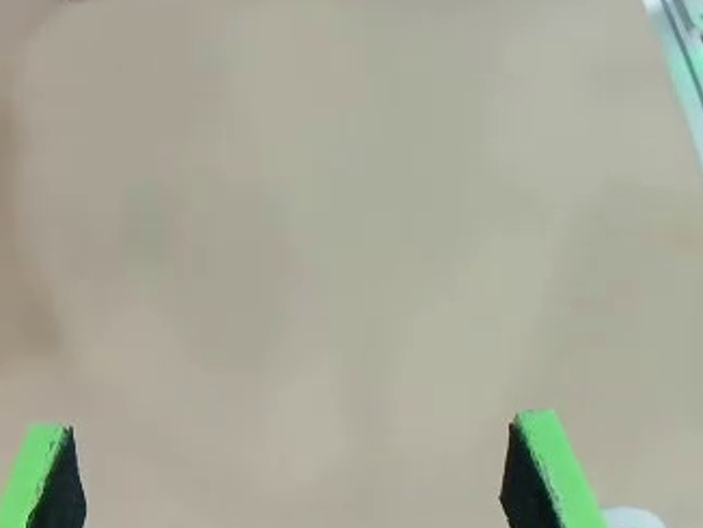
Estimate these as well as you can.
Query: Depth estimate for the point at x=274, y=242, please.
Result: about 19.3 in
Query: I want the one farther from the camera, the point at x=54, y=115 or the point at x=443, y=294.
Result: the point at x=54, y=115
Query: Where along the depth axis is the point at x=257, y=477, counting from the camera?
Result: about 16.7 in
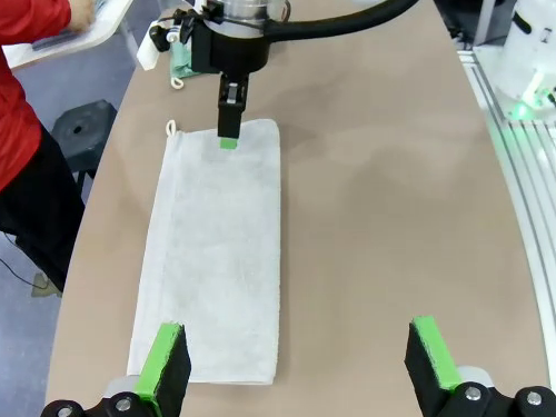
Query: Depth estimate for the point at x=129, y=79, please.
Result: about 84.2 in
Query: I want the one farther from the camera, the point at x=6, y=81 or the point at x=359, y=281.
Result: the point at x=6, y=81
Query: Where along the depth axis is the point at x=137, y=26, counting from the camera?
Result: about 94.9 in
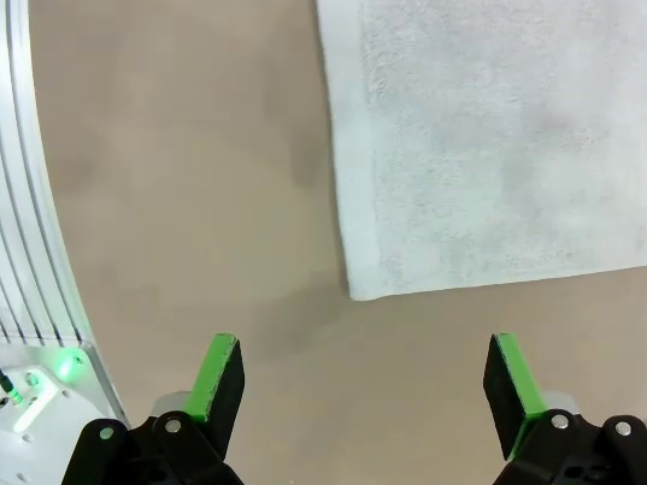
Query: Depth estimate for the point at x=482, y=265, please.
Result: about 8.1 in
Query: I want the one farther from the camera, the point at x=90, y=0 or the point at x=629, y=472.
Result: the point at x=90, y=0
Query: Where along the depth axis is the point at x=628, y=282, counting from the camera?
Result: about 8.2 in
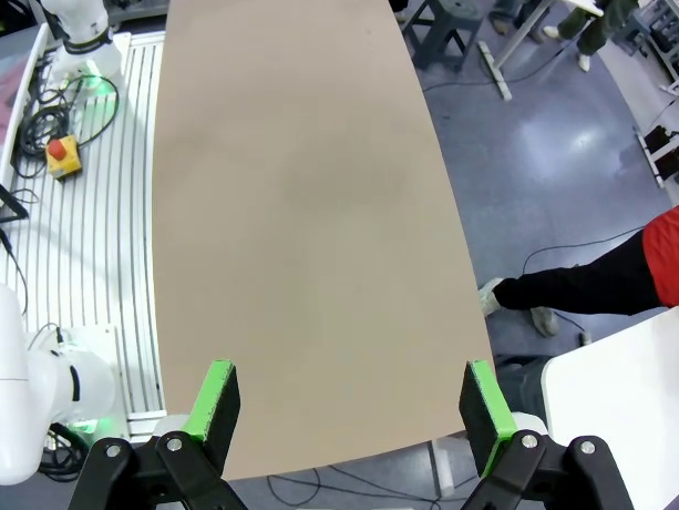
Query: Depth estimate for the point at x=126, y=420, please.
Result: about 25.8 in
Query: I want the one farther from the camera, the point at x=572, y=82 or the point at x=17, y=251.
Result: the point at x=572, y=82
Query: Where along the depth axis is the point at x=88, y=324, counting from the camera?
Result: about 27.8 in
